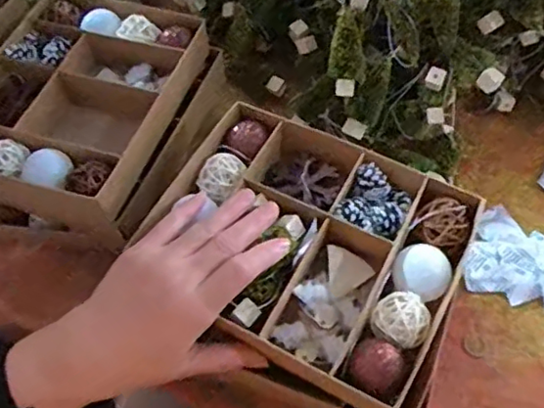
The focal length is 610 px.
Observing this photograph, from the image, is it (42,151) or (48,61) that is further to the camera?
(48,61)

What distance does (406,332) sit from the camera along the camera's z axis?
0.39 meters

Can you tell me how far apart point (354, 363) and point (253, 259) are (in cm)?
9.1

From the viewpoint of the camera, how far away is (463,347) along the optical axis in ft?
1.65

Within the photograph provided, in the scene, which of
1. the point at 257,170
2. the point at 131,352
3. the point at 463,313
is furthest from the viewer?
the point at 463,313

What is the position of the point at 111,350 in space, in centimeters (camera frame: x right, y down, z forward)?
(-9.8, 8.9, 37.3)

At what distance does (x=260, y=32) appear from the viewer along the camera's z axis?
0.64 meters

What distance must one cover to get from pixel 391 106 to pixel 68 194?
1.008 feet

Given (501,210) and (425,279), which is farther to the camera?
(501,210)

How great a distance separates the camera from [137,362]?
1.215 ft

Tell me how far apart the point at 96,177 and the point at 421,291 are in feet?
0.82

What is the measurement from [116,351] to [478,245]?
0.33 m

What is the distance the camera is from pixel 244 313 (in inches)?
16.12

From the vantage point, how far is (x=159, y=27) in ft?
1.79

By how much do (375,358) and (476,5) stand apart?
0.34 metres

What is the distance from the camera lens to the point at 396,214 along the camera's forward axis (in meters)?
0.43

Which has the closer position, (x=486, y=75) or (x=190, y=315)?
(x=190, y=315)

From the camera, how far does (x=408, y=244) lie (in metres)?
0.43

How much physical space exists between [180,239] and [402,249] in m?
0.15

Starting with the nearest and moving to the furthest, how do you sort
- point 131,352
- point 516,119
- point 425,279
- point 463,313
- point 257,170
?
point 131,352, point 425,279, point 257,170, point 463,313, point 516,119

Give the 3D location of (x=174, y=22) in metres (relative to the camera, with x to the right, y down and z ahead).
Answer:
(-0.088, -0.165, 0.542)

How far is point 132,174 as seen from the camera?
0.49 metres

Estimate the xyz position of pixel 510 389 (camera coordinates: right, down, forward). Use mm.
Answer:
(186, 145, 485)
